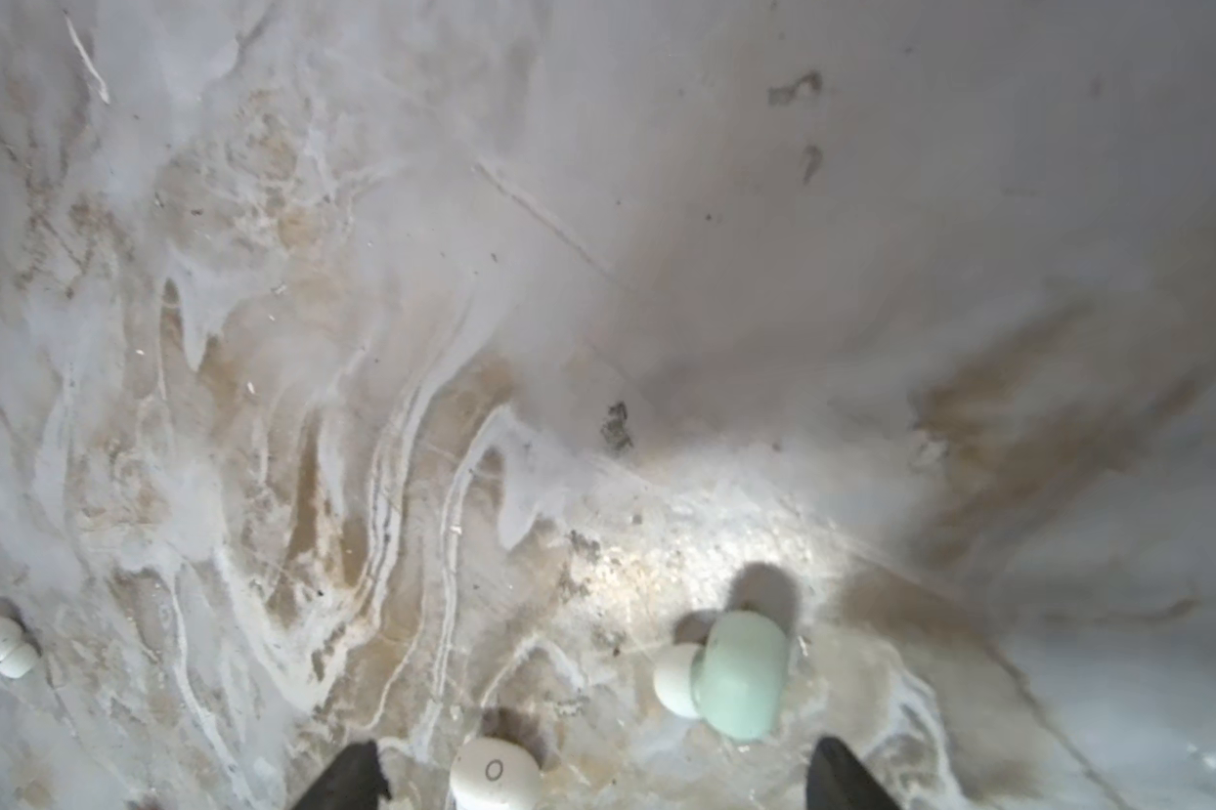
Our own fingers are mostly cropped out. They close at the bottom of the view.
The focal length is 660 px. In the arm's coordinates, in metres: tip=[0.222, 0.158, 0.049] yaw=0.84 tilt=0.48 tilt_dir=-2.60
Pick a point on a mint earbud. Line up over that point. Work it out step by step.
Mint earbud: at (738, 673)
Where the gripper would land: (676, 618)
Gap right in the picture ≈ 0.014 m
Gap up in the picture ≈ 0.001 m
Picture right, in the arm's axes = (cos(yaw), sin(yaw)) = (cos(0.84), sin(0.84)) = (0.667, 0.745)
Picture up, in the arm's axes = (-sin(yaw), cos(yaw)) = (-0.745, 0.667)
Move = gap right · picture right + gap up · picture up = 0.014 · (0.667, 0.745) + 0.001 · (-0.745, 0.667) = (0.009, 0.011) m
Target = tip + move = (0.222, 0.158) + (0.009, 0.011) = (0.231, 0.169) m
Distance to move = √(0.009² + 0.011²) = 0.014 m
Lined up before moving (within 0.02 m)? 0.014 < 0.02, so yes
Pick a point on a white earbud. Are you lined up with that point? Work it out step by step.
White earbud: at (492, 780)
Where the gripper would land: (676, 618)
Gap right in the picture ≈ -0.036 m
Gap up in the picture ≈ -0.043 m
Picture right, in the arm's axes = (cos(yaw), sin(yaw)) = (cos(0.84), sin(0.84)) = (0.667, 0.745)
Picture up, in the arm's axes = (-sin(yaw), cos(yaw)) = (-0.745, 0.667)
Move = gap right · picture right + gap up · picture up = -0.036 · (0.667, 0.745) + (-0.043) · (-0.745, 0.667) = (0.008, -0.056) m
Target = tip + move = (0.222, 0.158) + (0.008, -0.056) = (0.230, 0.102) m
Distance to move = √(0.008² + (-0.056)²) = 0.057 m
Lined up (within 0.02 m)? 0.057 ≥ 0.02, so no
